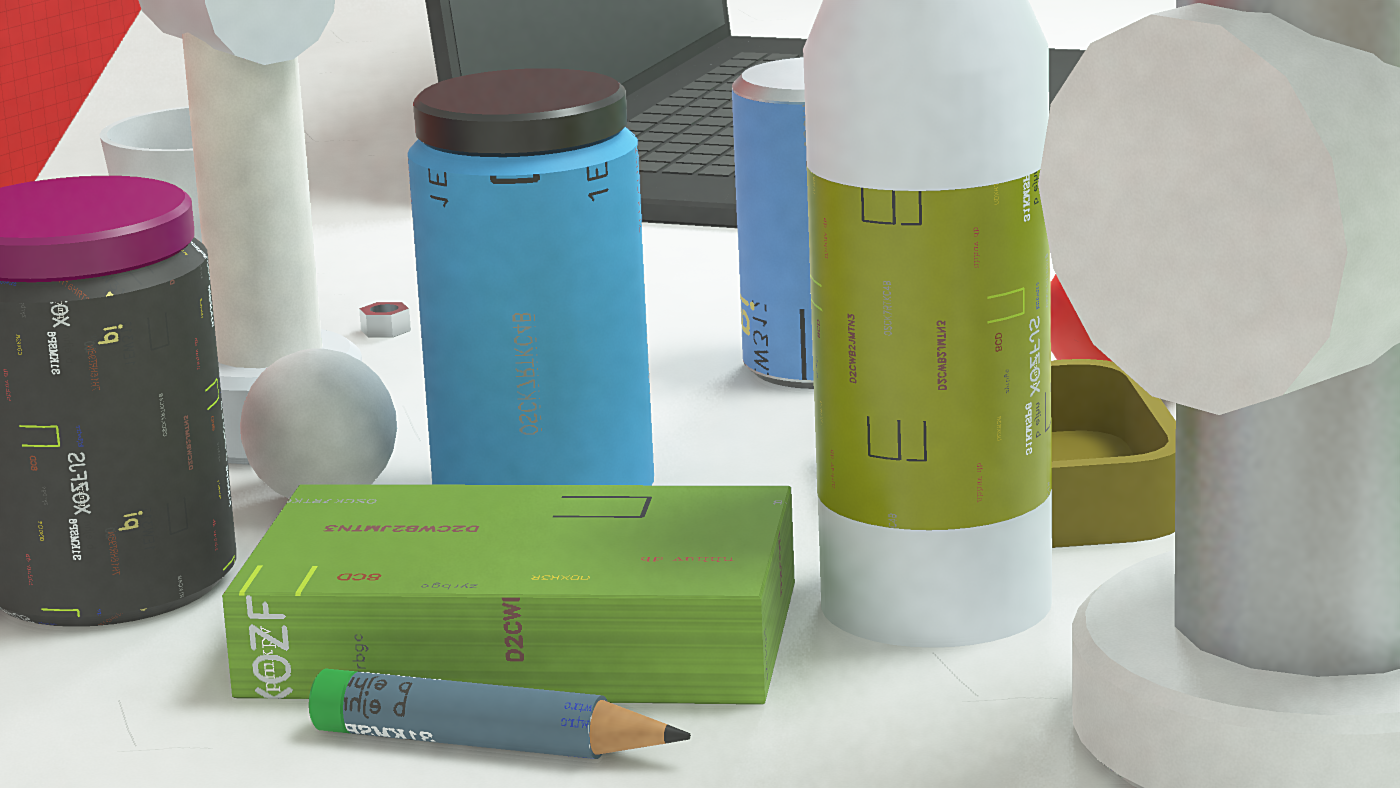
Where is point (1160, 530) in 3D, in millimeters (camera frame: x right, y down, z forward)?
(158, 47, 1063)

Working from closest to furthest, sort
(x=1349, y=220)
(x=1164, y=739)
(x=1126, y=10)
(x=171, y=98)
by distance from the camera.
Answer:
1. (x=1349, y=220)
2. (x=1164, y=739)
3. (x=171, y=98)
4. (x=1126, y=10)

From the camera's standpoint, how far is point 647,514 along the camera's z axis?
3.299ft

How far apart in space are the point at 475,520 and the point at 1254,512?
0.893 ft

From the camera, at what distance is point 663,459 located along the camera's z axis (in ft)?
3.810

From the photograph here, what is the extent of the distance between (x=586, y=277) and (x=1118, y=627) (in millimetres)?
253

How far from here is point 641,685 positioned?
0.949m

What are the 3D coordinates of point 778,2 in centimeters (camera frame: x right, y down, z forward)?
(5.0, -24.9, 196.7)

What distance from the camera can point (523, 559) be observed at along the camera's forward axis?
38.28 inches

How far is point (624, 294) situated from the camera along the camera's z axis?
3.543 ft

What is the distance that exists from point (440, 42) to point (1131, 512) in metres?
0.551

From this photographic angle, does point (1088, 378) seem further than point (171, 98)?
No

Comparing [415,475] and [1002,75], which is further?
[415,475]

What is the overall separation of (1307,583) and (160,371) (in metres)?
0.381

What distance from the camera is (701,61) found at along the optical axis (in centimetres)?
175.7

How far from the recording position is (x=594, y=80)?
108.9cm

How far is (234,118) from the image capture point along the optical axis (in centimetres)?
114.3
